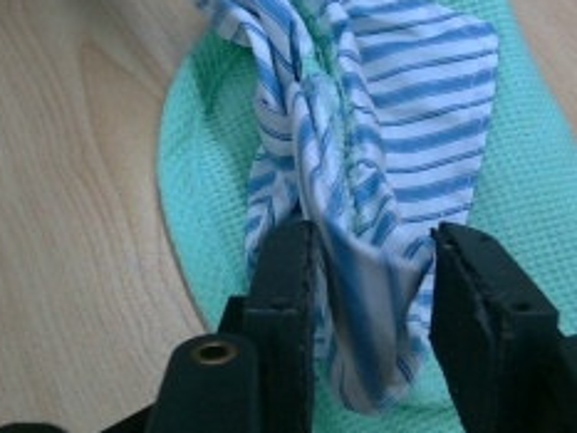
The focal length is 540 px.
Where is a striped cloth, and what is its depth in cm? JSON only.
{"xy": [335, 82], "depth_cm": 12.7}
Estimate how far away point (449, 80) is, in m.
0.16
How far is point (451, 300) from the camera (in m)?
0.09
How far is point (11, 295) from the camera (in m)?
0.14
